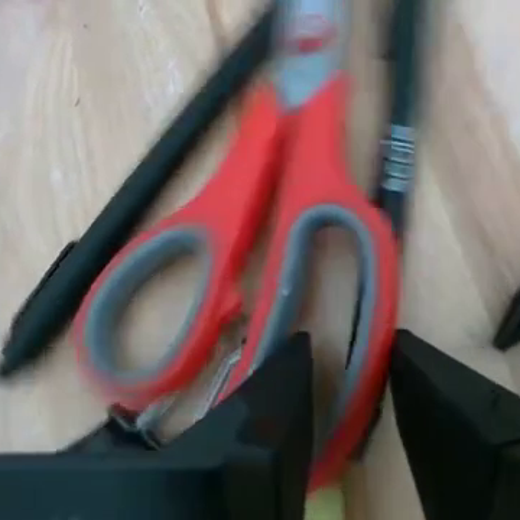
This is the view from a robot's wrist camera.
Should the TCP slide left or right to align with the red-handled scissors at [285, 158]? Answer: left
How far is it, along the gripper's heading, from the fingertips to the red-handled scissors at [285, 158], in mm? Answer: 14
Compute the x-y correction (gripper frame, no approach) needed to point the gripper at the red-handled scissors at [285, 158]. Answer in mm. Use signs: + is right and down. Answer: (-14, -41)
